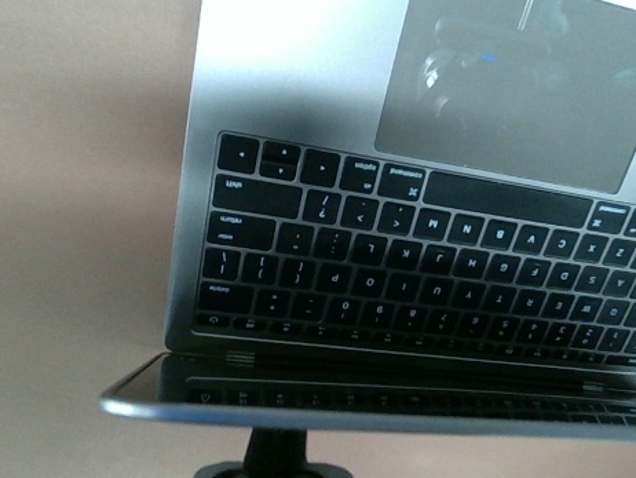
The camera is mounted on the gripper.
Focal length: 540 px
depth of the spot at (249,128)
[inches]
Maybe 9.3 inches.

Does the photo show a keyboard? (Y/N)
Y

